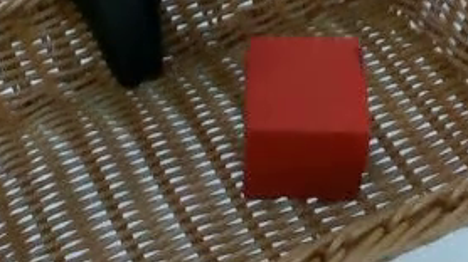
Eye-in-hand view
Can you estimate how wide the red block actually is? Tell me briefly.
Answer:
4.9 centimetres
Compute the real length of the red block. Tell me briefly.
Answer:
Somewhere around 6.9 centimetres.
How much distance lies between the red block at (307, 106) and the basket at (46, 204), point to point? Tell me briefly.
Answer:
About 12.9 centimetres, straight-line.
